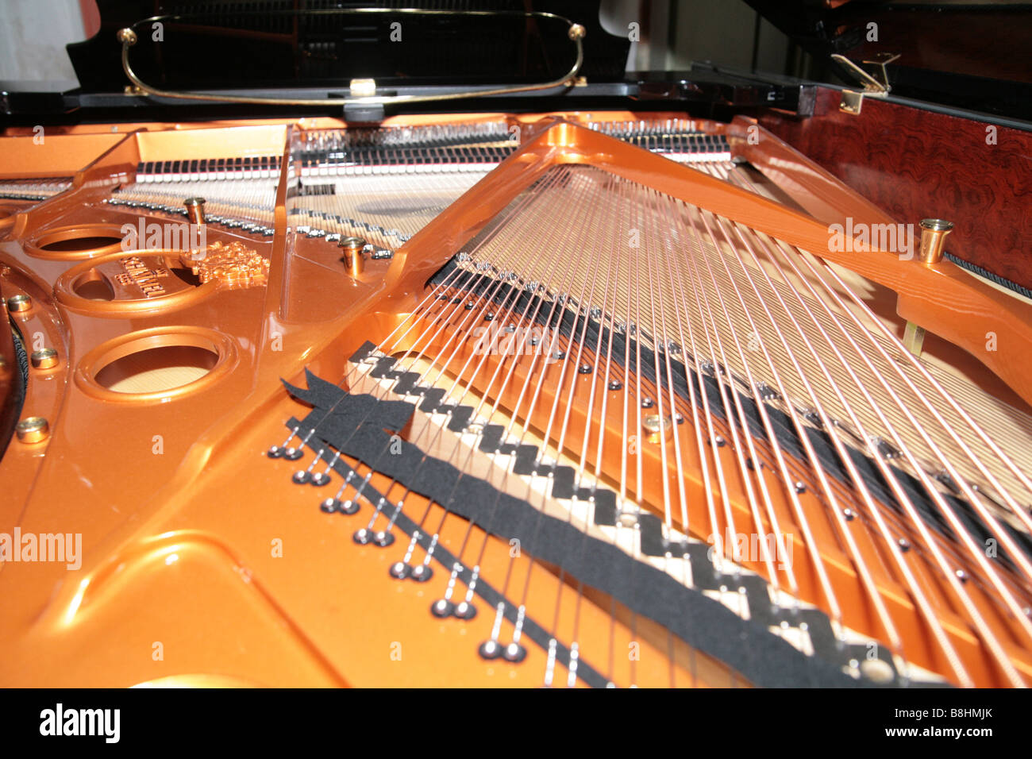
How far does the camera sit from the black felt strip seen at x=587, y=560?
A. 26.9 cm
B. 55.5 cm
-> B
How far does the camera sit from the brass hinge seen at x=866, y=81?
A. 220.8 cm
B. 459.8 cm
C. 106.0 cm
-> C
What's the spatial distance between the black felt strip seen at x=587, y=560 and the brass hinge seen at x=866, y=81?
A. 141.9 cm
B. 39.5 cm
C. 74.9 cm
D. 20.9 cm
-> C
